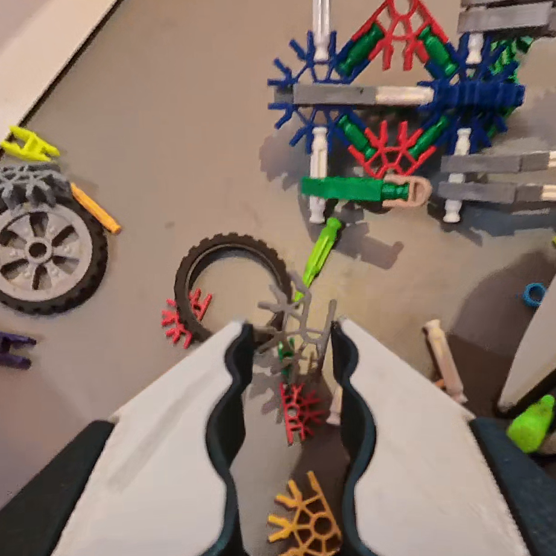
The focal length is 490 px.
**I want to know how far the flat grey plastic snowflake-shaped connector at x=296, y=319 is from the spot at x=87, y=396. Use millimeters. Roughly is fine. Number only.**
82

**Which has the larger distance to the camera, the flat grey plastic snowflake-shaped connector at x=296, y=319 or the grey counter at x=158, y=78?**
grey counter

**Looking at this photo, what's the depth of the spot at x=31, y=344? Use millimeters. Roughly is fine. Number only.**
180

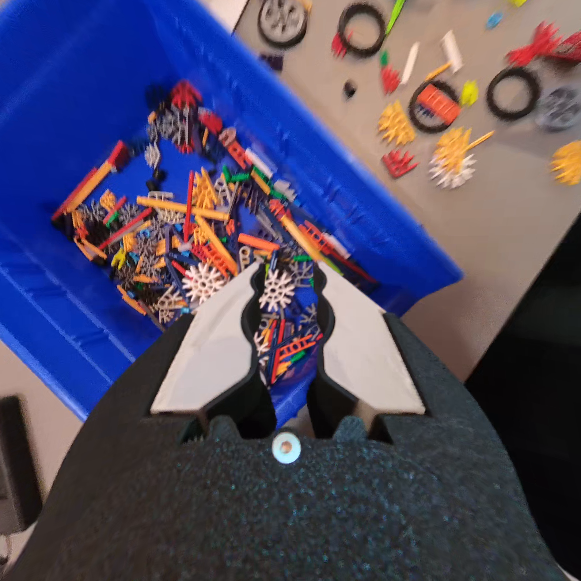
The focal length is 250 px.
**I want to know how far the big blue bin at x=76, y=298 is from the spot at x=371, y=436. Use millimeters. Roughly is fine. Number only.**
230

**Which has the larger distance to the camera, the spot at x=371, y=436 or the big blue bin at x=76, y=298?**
big blue bin at x=76, y=298

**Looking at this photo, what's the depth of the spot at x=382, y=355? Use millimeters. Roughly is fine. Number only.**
77

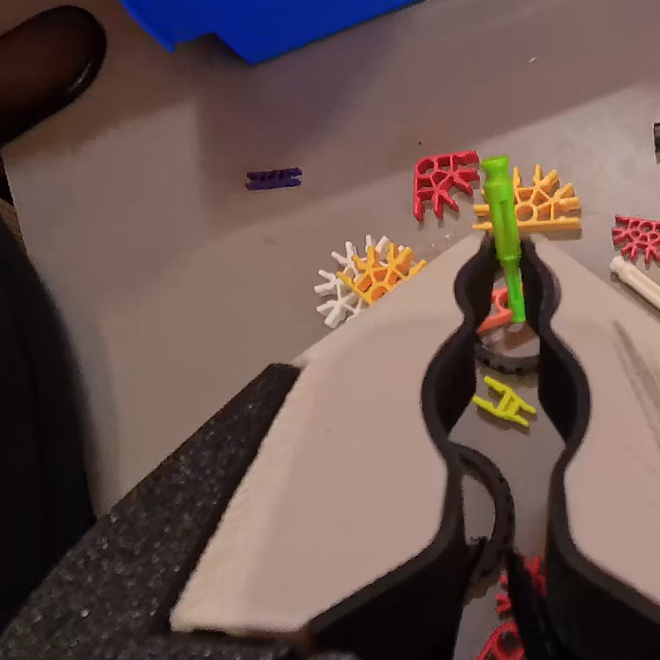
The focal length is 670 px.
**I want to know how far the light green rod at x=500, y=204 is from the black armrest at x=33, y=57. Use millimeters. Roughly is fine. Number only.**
301

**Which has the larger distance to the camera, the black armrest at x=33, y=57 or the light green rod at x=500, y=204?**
black armrest

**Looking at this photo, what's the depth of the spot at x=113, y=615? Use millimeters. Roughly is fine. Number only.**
72

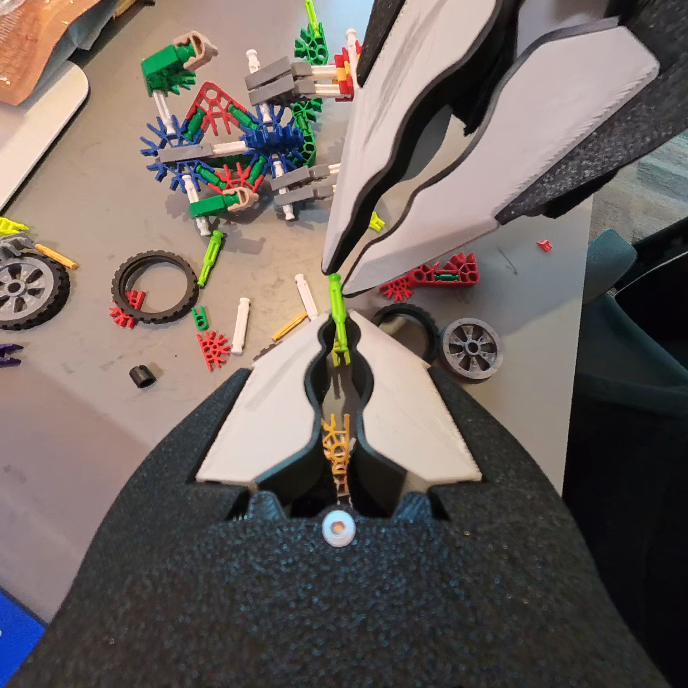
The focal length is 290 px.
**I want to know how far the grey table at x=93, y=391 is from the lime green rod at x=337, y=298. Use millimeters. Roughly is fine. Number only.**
141

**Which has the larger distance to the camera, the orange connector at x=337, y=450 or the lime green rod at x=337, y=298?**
orange connector

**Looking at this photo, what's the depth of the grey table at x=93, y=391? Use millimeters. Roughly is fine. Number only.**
154

